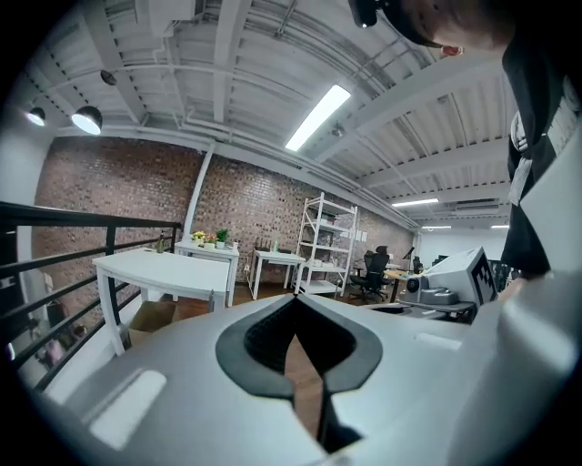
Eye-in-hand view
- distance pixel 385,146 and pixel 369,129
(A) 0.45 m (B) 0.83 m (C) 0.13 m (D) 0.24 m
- (B)
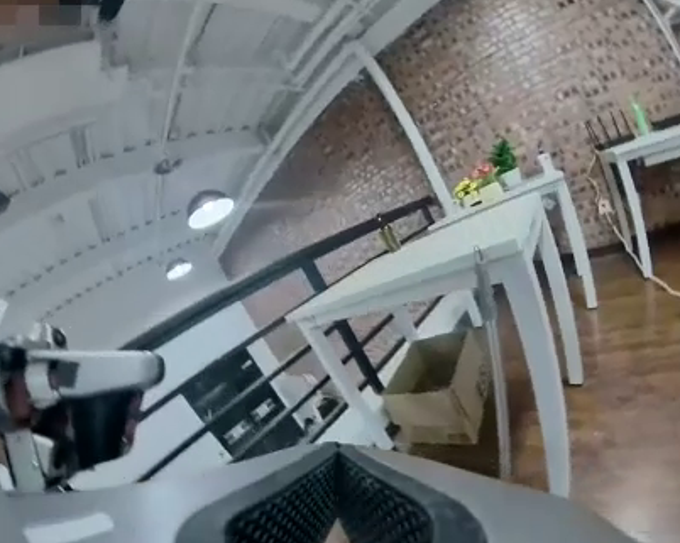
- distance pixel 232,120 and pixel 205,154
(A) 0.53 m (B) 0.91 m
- (A)
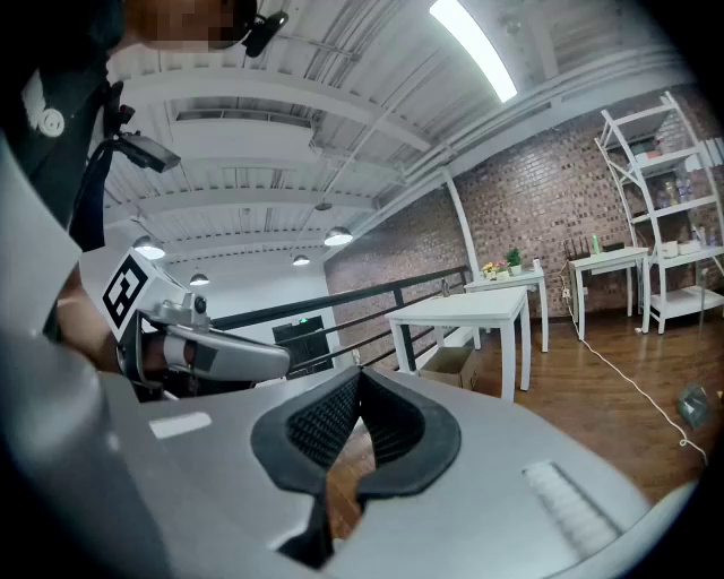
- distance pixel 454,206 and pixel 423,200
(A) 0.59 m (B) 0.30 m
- (A)
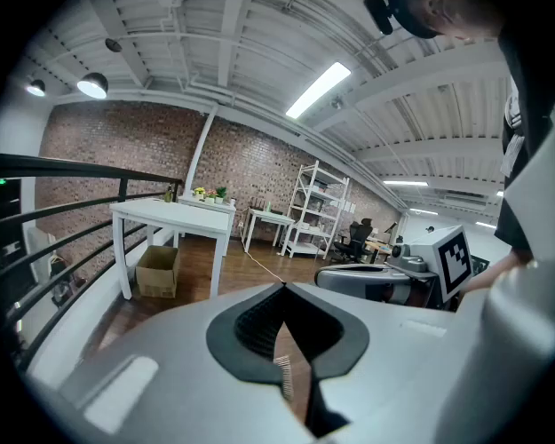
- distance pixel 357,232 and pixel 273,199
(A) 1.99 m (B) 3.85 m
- (A)
